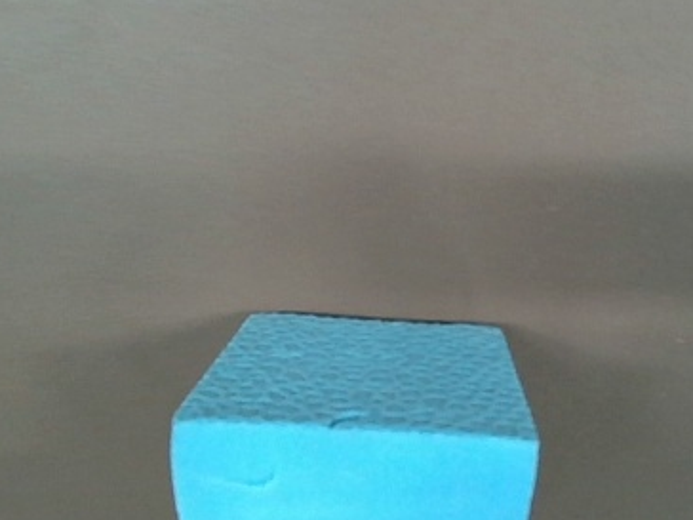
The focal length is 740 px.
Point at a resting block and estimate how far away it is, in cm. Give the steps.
Position in the image: (356, 456)
Endpoints: (179, 519), (526, 519)
Size in pixels = 526 - 179 = 347 px
Physical size ≈ 5.9 cm
Depth = focal length × physical size / size in pixels = 740 × 5.9 / 347 = 12.6 cm
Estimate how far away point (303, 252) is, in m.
0.17
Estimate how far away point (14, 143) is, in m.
0.17
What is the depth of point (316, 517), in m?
0.12
